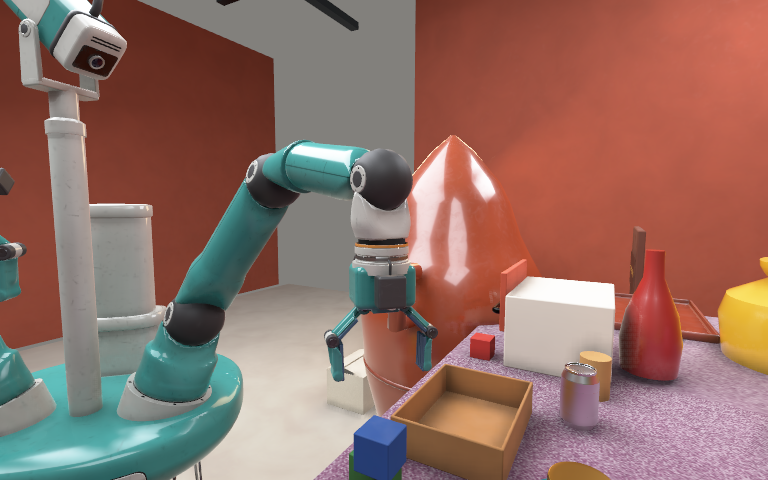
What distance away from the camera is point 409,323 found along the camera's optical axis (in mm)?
1201

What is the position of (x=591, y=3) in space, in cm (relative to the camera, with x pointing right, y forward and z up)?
(178.0, 340.4, 202.9)

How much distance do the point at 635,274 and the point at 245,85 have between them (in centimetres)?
486.2

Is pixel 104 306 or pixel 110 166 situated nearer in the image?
pixel 104 306

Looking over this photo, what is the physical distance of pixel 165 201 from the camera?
4298mm

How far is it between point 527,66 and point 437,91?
901 millimetres

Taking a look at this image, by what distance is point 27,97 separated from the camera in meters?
3.249

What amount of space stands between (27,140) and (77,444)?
3746 millimetres

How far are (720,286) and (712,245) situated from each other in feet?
1.079

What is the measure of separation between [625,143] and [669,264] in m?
1.071

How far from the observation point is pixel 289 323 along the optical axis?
395.4 cm

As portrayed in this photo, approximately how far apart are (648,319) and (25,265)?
4.298 metres

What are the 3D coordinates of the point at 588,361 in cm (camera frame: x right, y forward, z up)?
(39.7, 77.1, -23.6)

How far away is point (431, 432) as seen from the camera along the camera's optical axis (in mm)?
571

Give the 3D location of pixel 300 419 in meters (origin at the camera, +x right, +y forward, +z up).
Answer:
(-0.464, 2.207, -0.998)

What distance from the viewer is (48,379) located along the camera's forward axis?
2.901 ft

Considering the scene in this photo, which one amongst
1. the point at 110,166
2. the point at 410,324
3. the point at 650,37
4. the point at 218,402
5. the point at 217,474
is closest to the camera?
the point at 218,402

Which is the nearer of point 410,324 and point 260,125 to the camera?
point 410,324

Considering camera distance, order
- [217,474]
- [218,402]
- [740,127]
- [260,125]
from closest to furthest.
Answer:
[218,402], [217,474], [740,127], [260,125]

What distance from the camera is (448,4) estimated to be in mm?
4015

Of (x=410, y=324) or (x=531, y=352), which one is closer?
(x=531, y=352)

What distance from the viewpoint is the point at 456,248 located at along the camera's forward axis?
4.265 feet

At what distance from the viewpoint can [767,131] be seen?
2.923m
